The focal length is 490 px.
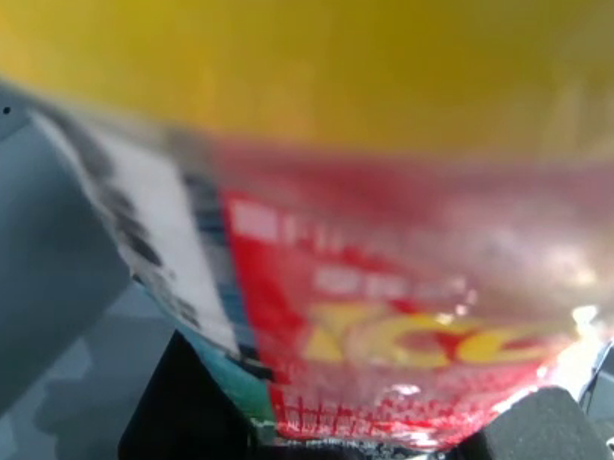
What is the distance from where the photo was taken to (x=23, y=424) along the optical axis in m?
0.213

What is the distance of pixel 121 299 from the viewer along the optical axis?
26.0cm

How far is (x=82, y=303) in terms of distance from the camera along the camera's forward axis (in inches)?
9.98

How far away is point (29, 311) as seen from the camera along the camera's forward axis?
246mm

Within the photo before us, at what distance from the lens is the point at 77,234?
10.96 inches

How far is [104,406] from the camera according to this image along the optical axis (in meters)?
0.225

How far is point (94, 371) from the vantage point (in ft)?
0.767

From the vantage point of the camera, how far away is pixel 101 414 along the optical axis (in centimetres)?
22.3
